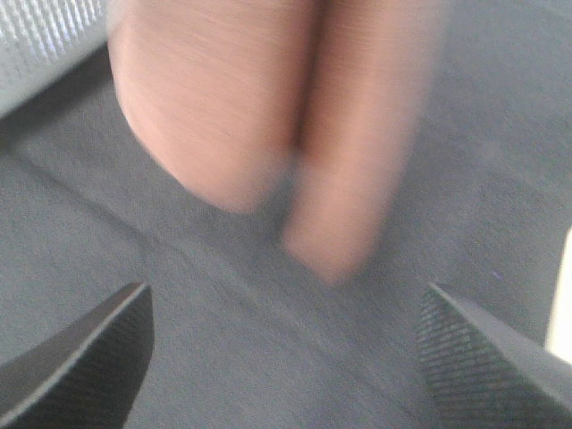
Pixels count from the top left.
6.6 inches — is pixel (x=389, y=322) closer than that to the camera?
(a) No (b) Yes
(a)
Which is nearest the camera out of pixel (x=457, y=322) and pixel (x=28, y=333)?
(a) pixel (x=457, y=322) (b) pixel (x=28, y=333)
(a)
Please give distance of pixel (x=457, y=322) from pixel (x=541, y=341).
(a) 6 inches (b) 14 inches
(b)
